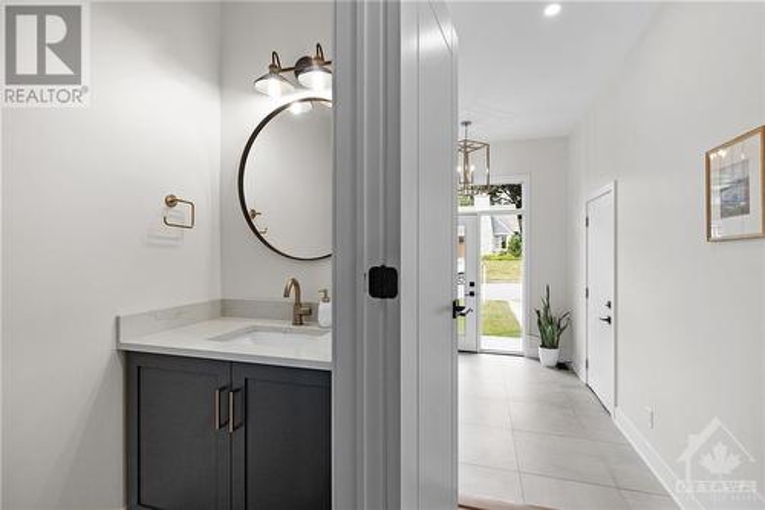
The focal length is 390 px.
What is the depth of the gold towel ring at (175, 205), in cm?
176.8
